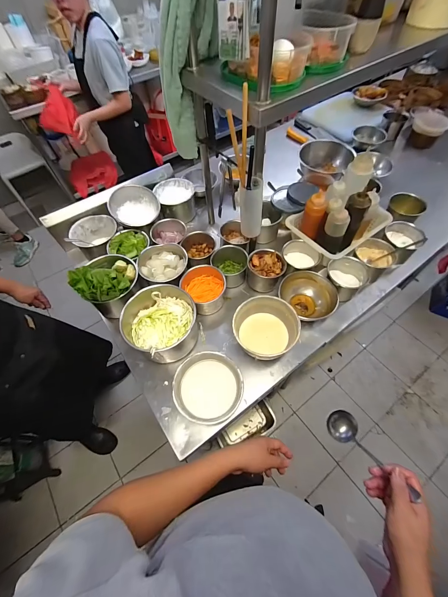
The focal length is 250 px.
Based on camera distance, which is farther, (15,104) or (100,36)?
(15,104)

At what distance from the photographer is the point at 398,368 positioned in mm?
1577

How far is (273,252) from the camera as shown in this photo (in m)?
0.829

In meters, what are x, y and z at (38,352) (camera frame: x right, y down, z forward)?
(-0.563, 0.164, 0.772)

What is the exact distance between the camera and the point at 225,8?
0.463m

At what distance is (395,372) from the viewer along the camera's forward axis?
1566 mm

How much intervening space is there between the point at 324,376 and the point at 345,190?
1.129 meters

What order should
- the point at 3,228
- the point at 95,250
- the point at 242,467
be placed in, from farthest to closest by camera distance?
1. the point at 3,228
2. the point at 95,250
3. the point at 242,467

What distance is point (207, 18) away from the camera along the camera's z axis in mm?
557

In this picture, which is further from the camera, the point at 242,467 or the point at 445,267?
the point at 445,267

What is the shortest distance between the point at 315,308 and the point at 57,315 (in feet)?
6.634

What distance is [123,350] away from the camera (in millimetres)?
743

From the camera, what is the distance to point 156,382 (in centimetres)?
70.2

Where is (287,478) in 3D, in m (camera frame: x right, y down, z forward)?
(0.330, 0.936, 1.316)

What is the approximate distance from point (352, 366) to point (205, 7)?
5.566 ft

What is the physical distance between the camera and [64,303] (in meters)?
2.036

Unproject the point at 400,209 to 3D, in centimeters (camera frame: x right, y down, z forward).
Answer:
(66.3, -33.5, 95.1)

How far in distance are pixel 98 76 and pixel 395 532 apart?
207.2 cm

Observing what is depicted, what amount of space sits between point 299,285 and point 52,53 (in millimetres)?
2582

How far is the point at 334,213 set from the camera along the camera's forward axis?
2.457 feet

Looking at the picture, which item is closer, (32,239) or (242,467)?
(242,467)

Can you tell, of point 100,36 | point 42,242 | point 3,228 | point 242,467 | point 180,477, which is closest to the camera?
point 180,477

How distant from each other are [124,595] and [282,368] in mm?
586
